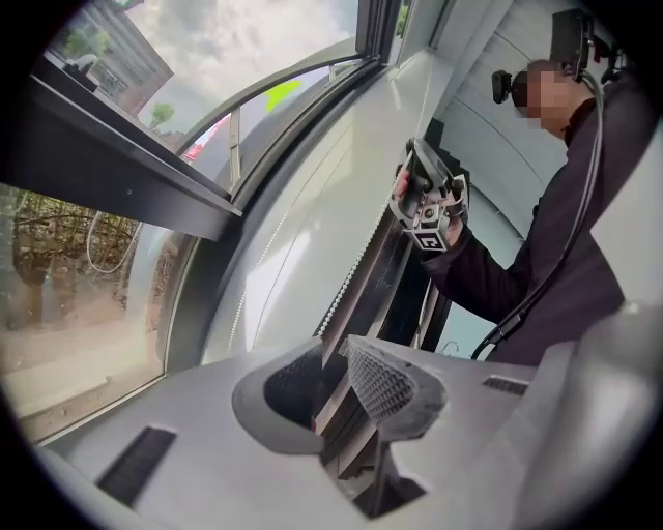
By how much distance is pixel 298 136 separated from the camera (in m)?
0.323

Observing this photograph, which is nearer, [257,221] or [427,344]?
[257,221]

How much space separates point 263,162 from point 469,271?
490mm

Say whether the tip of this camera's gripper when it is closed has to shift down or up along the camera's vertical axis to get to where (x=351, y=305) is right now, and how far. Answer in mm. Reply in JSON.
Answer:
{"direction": "down", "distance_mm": 51}

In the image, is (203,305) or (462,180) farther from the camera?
(203,305)

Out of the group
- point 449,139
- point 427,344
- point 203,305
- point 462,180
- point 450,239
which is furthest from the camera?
point 449,139

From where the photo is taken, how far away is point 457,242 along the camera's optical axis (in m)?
0.256

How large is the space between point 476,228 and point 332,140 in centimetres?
190.4

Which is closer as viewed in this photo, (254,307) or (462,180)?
(462,180)

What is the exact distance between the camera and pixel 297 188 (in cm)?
35.4

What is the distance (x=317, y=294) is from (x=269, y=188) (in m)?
0.268

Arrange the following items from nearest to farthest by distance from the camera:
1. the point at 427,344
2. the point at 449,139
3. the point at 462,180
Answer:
1. the point at 462,180
2. the point at 427,344
3. the point at 449,139

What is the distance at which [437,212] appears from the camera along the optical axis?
0.216 metres

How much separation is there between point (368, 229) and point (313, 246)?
132 millimetres

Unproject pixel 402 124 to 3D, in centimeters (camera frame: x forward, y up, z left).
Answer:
(36.0, 42.8, -21.4)

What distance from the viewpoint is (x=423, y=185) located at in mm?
240

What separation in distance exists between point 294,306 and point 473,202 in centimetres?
221.6

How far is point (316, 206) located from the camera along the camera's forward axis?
1.156ft

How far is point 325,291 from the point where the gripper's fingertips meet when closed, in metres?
0.236

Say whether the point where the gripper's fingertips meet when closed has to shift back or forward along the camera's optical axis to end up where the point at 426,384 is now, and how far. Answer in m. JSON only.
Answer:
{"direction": "back", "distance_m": 0.054}

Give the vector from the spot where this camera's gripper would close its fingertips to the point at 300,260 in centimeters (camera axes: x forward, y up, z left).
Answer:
(23.8, 6.2, 8.0)

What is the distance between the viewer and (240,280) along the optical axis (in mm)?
346

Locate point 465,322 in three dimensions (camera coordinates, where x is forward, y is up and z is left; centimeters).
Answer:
(130.8, -62.2, -141.2)

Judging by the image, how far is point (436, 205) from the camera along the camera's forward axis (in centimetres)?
21.8

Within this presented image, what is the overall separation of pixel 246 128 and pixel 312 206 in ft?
1.350

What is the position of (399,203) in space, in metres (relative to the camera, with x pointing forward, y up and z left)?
(0.242, 0.102, -0.112)

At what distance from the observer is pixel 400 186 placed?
23.0cm
